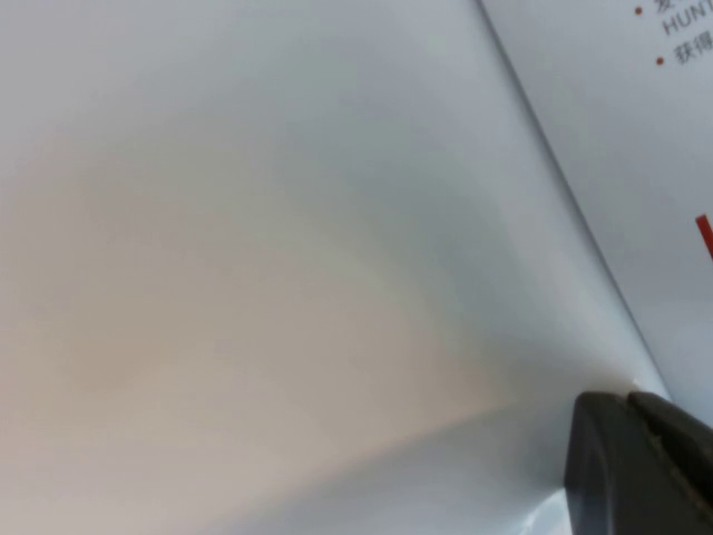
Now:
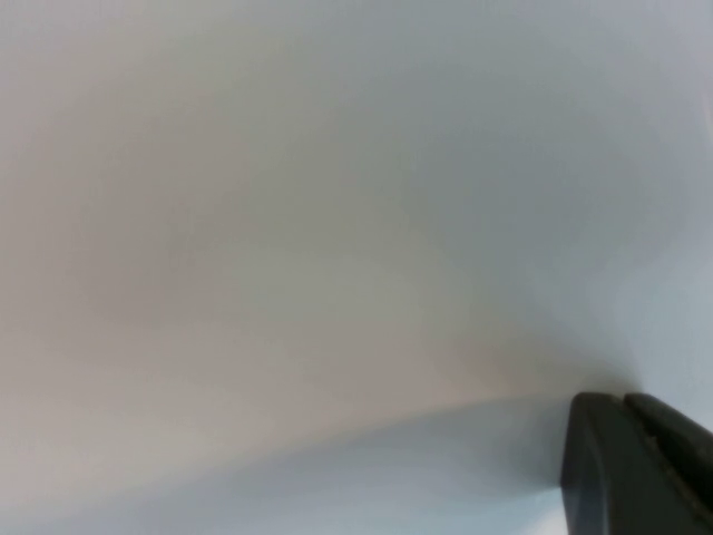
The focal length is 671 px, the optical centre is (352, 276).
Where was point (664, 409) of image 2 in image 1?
on the gripper
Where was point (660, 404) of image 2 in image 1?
on the gripper
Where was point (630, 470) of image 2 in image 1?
on the gripper
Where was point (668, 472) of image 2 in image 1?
on the gripper
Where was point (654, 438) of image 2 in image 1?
on the gripper
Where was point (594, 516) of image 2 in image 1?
on the gripper
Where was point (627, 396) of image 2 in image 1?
on the gripper
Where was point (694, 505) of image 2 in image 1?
on the gripper
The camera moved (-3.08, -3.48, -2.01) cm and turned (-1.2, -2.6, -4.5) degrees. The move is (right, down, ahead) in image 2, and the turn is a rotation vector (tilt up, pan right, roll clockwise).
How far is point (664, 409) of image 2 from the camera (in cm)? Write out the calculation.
Match in image 1: it moves with the camera, so can't triangulate
Depth ≈ 10.3 cm
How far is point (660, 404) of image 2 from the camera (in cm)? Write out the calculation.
Match in image 1: it moves with the camera, so can't triangulate
Depth ≈ 10.7 cm
